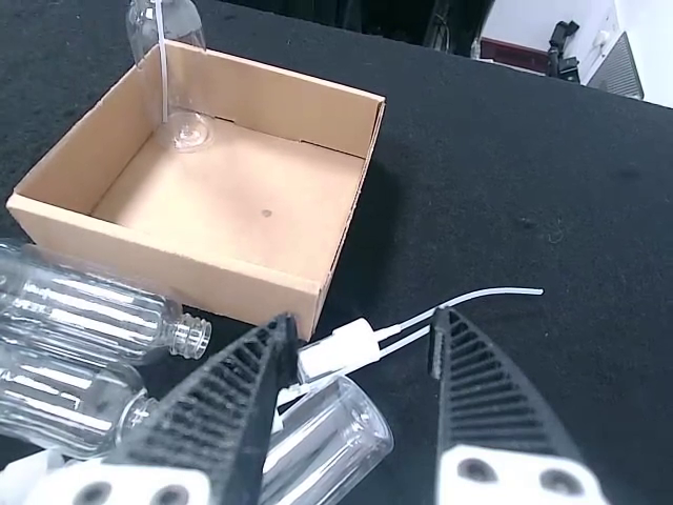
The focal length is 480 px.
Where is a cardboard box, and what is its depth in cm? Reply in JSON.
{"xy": [235, 223], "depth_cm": 28.4}
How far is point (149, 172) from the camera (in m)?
0.30
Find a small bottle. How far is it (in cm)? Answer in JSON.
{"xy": [183, 130], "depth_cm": 31.9}
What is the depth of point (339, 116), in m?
0.30
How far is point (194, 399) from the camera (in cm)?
9.8
